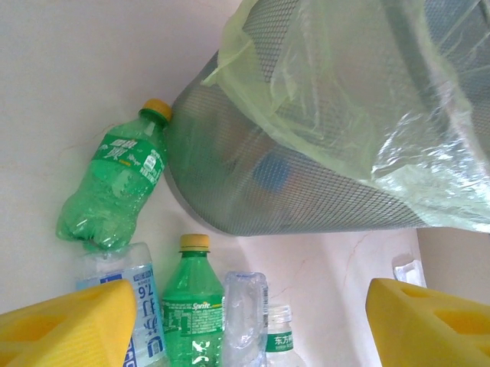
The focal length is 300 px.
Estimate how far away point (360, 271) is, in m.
0.539
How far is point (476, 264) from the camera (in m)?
0.661
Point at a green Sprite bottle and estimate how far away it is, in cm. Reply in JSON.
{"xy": [115, 187], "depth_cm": 25.4}
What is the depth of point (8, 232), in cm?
24.6
